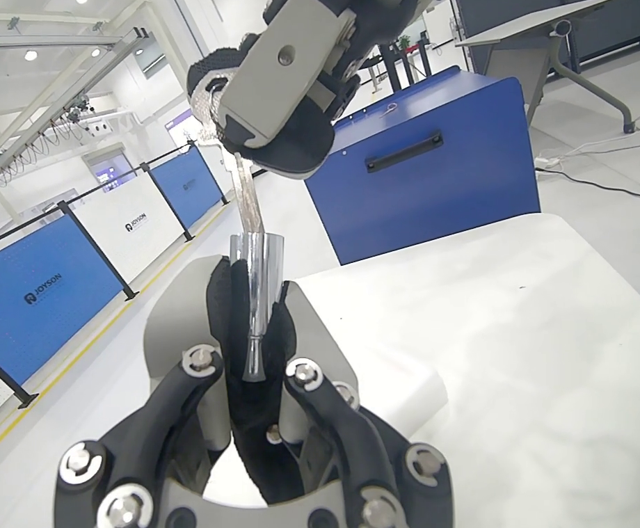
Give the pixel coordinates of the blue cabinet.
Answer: column 427, row 174
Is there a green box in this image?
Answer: no
